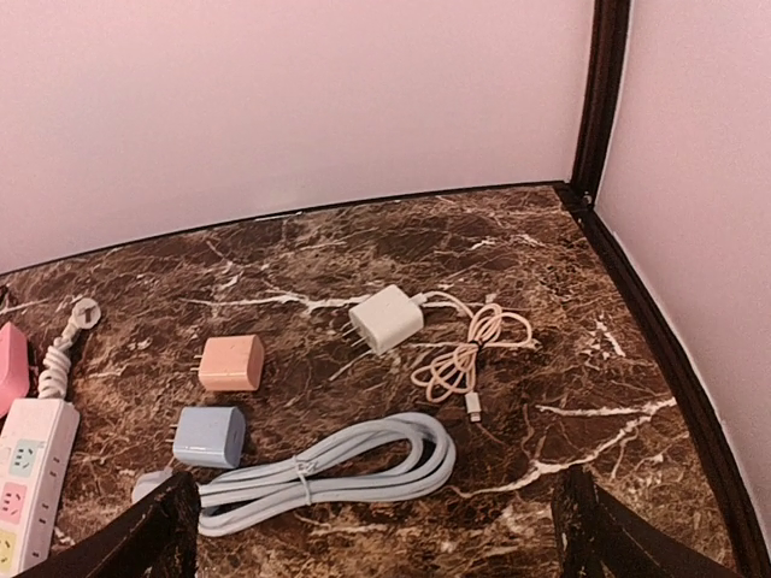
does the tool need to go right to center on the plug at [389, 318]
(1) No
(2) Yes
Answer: 2
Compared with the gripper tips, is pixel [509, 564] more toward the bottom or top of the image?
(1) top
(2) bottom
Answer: 2
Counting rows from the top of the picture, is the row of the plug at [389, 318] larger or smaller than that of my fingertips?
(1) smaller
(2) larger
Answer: 1
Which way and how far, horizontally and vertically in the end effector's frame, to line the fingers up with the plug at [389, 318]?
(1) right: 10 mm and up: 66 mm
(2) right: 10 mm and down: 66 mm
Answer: 2
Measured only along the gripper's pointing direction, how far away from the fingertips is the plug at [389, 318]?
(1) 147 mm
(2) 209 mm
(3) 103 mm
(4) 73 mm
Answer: 2
